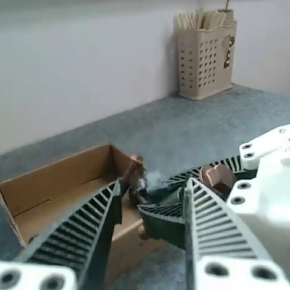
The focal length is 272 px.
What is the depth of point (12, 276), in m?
0.074
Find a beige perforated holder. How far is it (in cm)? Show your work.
Location: (206, 60)
Opposite edges: (206, 30), (209, 95)
Span in pixels = sqrt((209 - 206)^2 + (95 - 30)^2) = 65 px
Physical span ≈ 17.9 cm
Depth = focal length * physical span / span in pixels = 272 * 17.9 / 65 = 74.9 cm
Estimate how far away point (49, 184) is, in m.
0.423
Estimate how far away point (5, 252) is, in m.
0.354
